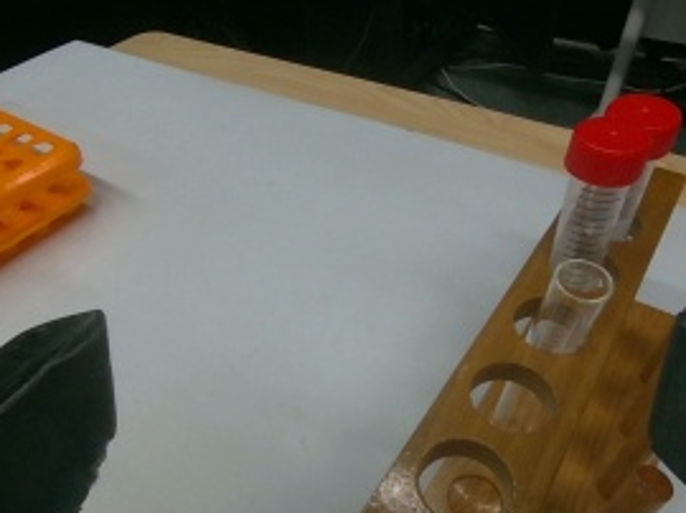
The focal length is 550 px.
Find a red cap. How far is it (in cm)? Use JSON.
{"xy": [608, 156], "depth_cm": 14.7}
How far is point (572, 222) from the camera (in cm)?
16.8
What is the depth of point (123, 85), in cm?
49.8
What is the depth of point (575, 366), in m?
0.154
